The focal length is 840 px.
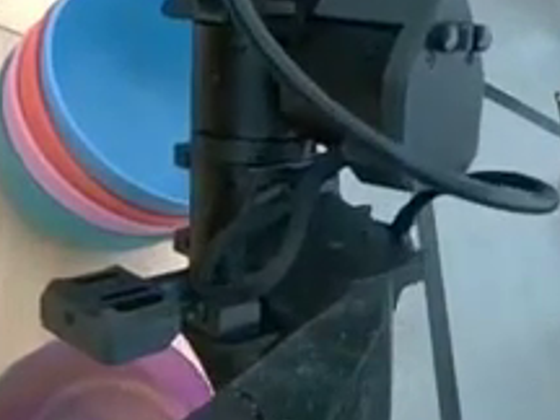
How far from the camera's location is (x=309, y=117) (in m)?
0.338

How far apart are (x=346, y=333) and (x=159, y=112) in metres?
0.480

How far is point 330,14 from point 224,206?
99 millimetres

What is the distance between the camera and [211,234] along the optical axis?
37.6 cm

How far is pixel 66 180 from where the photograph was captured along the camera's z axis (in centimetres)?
46.4

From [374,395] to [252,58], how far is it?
280 millimetres

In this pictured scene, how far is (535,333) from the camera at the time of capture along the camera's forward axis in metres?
2.266

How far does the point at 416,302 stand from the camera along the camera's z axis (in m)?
2.059

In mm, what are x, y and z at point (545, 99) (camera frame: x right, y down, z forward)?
(931, -385, 2821)

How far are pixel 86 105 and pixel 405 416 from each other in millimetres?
1515

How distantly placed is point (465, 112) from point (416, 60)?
0.130 ft

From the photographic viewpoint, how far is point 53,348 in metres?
0.462

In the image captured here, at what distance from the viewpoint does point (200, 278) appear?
0.375 metres

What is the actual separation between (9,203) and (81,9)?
13.1 cm

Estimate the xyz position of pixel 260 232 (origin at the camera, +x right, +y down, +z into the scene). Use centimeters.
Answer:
(-0.7, 0.9, 36.5)

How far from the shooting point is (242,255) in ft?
1.208

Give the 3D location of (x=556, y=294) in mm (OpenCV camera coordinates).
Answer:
(815, 250, 2392)

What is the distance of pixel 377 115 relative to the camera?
30.2 centimetres
